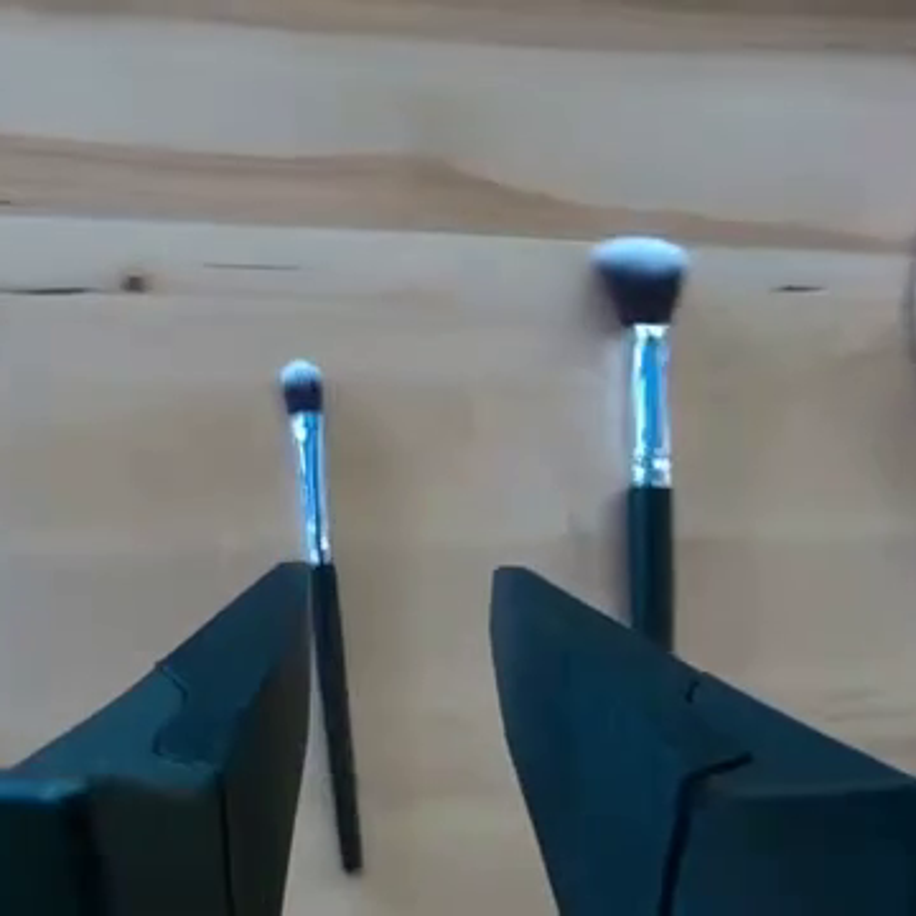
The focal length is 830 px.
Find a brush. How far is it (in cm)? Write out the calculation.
Pixel: (298, 377)
Edge pixels: (299, 359), (342, 864)
Size in the image = sqrt((342 - 299)**2 + (864 - 359)**2) = 507 px
True size ~ 13.8 cm
Distance = focal length * true size / size in the image = 830 * 13.8 / 507 = 22.6 cm
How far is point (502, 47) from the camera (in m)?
0.245
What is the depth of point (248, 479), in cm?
22.6
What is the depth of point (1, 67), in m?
0.222
